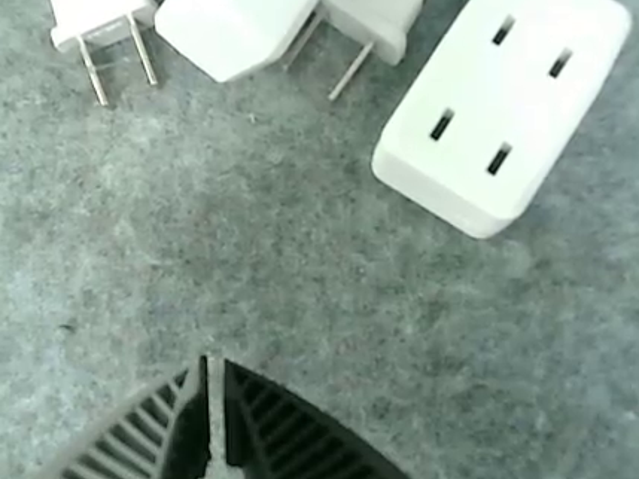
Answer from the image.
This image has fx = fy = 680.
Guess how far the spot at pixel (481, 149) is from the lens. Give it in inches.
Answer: 4.1in
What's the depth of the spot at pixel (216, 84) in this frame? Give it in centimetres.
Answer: 12.9cm
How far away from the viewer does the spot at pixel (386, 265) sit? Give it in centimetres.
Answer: 12.5cm
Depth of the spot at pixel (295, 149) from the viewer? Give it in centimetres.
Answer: 12.7cm
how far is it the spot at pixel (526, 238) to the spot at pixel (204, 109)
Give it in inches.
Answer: 2.5in
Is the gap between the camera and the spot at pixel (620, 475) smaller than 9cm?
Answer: No
